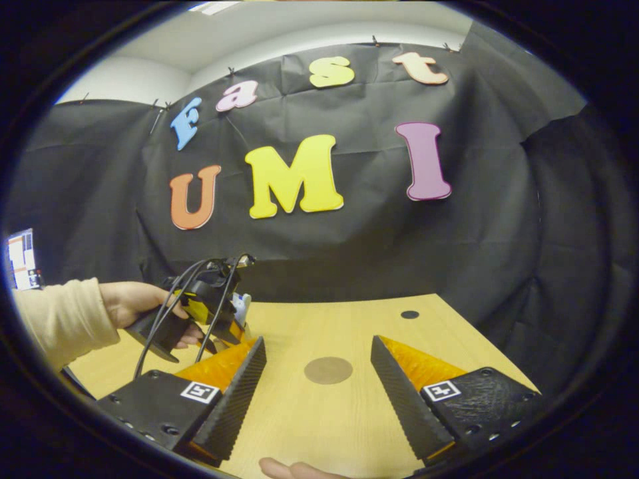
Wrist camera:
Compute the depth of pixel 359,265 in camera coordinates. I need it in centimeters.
71.1
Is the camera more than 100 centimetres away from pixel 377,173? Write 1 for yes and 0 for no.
0
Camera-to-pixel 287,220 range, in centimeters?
76.9
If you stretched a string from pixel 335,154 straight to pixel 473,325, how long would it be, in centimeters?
87.0
